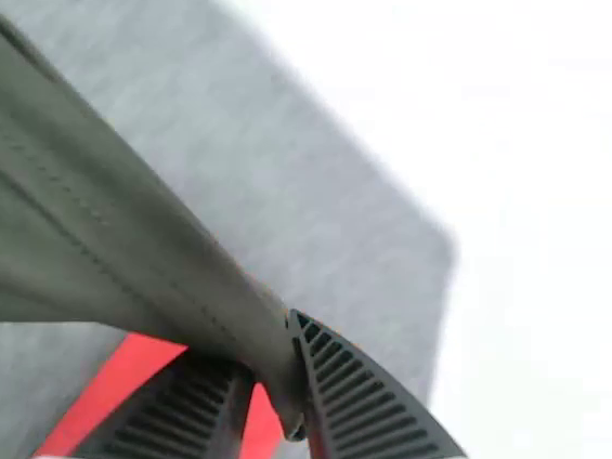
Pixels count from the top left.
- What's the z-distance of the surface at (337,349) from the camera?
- 4.6 inches
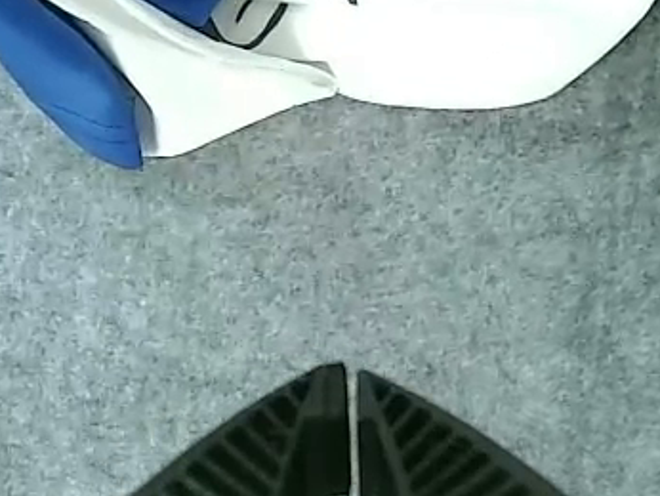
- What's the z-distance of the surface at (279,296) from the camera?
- 11.2 inches
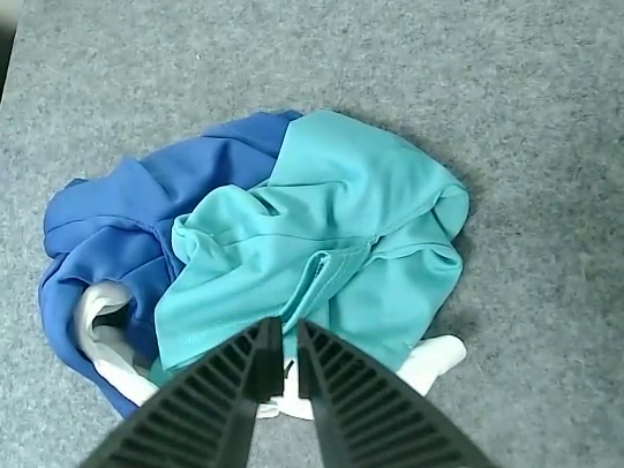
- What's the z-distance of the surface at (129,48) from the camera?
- 17.4 inches
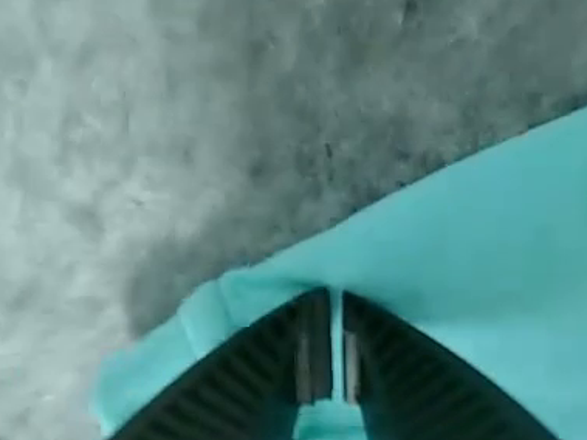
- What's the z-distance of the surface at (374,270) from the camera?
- 4.9 inches
